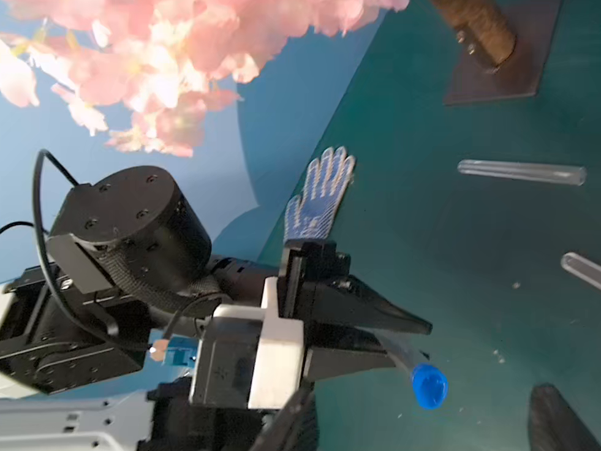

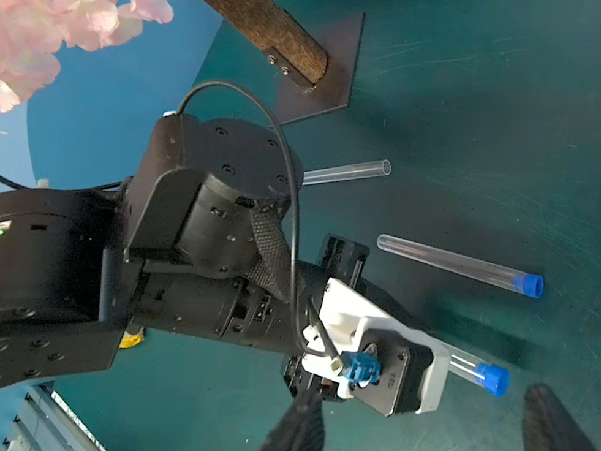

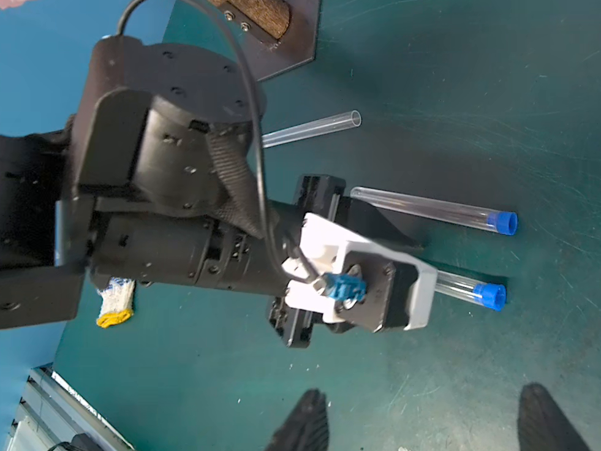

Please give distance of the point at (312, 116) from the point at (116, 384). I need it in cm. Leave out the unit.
40.3
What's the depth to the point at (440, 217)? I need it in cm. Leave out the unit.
31.9
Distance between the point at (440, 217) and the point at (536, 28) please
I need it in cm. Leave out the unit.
16.5
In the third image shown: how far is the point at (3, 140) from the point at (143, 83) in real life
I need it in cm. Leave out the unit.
7.8
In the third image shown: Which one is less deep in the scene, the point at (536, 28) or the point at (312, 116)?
point at (536, 28)
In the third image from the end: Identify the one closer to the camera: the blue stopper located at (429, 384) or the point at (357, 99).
blue stopper located at (429, 384)
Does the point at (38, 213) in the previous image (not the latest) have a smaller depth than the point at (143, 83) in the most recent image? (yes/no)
No
